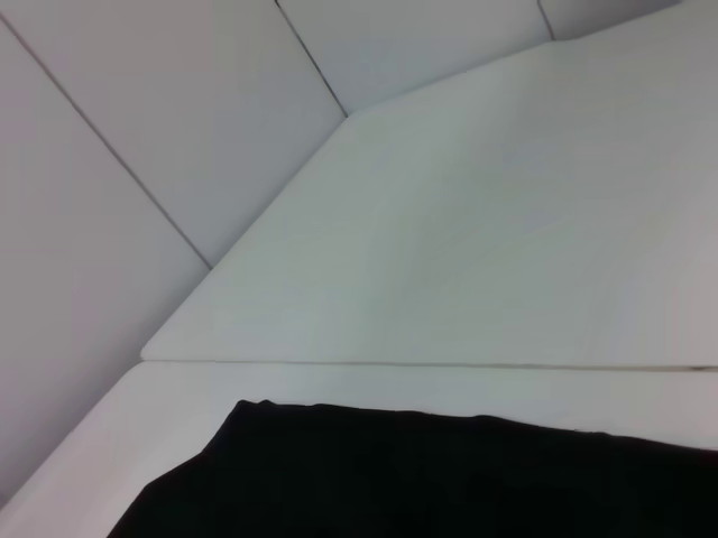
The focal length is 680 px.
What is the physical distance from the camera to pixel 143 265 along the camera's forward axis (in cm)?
94.5

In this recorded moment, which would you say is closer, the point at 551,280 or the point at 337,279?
the point at 551,280

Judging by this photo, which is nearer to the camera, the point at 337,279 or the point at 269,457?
the point at 269,457

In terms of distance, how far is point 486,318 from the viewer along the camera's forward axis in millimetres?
549

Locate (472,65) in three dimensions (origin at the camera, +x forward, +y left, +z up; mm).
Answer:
(1031, -162, 311)

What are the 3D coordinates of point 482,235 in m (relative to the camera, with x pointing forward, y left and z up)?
(0.651, -0.113, 0.034)

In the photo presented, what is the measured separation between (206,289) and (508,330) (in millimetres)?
538

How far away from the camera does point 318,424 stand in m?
0.558

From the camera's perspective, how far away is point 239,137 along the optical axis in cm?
105.8

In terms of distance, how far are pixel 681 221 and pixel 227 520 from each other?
41.1 centimetres

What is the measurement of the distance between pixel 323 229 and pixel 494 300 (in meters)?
0.369

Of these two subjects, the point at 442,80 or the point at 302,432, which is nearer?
the point at 302,432

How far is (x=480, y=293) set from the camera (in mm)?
581

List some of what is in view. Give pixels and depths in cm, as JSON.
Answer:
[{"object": "pale panelled wall", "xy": [167, 100], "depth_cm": 97.4}, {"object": "shirt", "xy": [449, 478], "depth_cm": 43.2}]

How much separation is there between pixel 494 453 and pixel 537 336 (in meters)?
0.106

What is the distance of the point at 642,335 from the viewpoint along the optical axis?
44.6 cm

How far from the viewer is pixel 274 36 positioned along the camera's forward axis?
3.630 ft

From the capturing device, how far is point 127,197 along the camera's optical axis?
931mm
